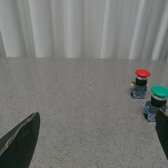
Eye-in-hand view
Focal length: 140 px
range to the red button at pixel (141, 83) from gripper tips ... 30.1 cm
lateral correction for the green button at pixel (156, 103) ... right
axial distance tip to the green button at pixel (156, 103) ... 15.3 cm
